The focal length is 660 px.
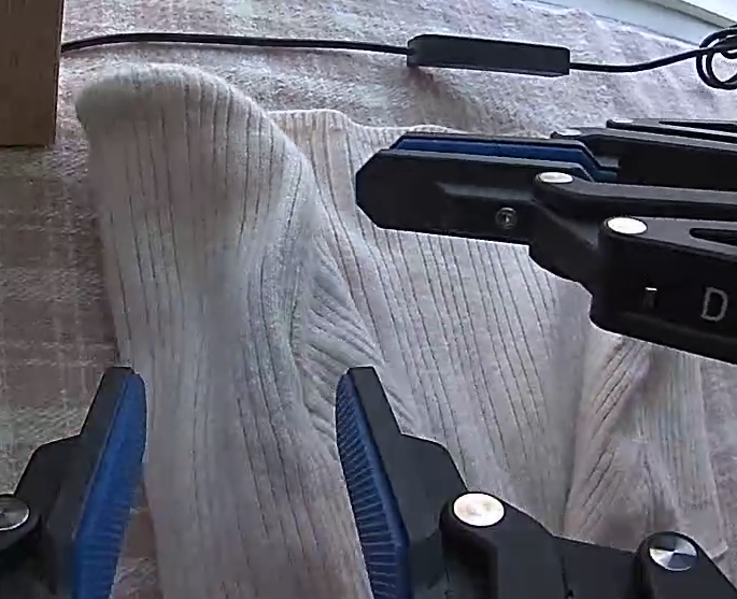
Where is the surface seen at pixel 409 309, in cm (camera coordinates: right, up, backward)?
(1.2, -0.3, -18.9)

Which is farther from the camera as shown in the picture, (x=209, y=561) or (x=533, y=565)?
(x=209, y=561)

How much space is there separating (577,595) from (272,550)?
8.0cm

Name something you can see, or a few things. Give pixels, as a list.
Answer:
- white ribbed knit garment [253,300]

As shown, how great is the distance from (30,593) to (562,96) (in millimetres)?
269

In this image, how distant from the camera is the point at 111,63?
18.1 centimetres

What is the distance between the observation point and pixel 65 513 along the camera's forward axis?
0.074m

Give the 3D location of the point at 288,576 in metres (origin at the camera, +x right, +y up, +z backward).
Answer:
(-0.015, -0.062, -0.138)

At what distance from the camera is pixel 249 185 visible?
0.527ft

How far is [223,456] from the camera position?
13.9 cm

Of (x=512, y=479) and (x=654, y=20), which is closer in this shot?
(x=512, y=479)

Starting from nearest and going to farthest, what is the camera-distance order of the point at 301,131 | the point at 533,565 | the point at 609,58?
the point at 533,565 → the point at 301,131 → the point at 609,58

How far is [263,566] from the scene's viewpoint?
0.136m

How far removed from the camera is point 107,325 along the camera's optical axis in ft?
0.497

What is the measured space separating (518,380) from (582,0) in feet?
0.793

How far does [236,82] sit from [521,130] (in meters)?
0.114

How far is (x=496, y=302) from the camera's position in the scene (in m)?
0.201

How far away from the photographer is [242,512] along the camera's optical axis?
0.136m
